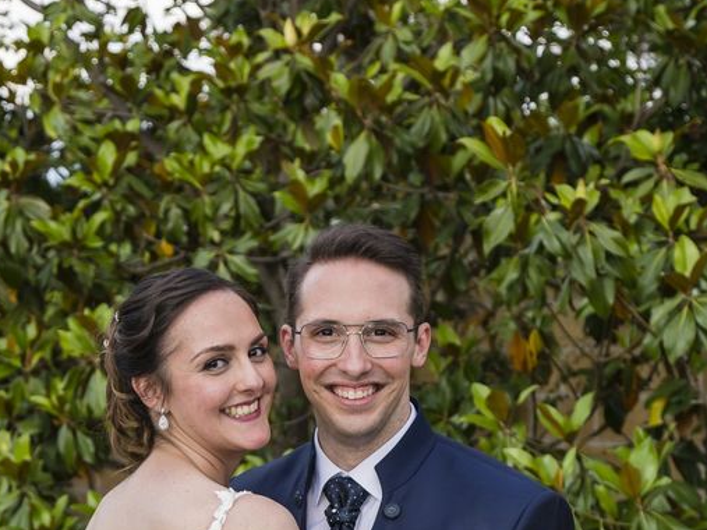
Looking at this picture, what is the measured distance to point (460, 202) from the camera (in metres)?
4.83

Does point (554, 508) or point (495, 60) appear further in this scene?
point (495, 60)

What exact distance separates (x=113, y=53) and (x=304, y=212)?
138 cm

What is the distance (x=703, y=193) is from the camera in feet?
16.7

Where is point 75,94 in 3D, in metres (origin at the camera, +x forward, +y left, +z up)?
(5.35, 1.09, 0.67)

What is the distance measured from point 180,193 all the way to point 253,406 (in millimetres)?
2472

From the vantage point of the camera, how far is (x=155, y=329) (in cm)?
283

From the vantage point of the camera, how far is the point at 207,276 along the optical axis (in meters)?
2.92

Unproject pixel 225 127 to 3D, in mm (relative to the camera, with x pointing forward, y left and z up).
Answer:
(4999, 470, 504)

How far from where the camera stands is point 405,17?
534 centimetres

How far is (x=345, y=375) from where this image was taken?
2.91 m

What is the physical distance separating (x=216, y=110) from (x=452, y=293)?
3.73ft

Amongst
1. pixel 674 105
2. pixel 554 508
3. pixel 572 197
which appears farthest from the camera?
pixel 674 105

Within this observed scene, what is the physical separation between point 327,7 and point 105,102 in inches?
39.3

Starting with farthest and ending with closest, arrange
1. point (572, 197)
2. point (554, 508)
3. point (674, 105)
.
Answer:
point (674, 105) > point (572, 197) > point (554, 508)

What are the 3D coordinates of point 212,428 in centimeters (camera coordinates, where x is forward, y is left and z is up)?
(278, 29, -33)

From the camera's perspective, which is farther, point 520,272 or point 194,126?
point 194,126

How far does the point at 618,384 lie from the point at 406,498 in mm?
2292

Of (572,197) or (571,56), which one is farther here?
(571,56)

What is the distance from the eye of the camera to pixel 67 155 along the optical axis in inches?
207

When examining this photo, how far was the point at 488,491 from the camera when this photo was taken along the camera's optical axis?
2.84 meters

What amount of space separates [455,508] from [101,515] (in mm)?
728

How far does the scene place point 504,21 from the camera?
4667mm
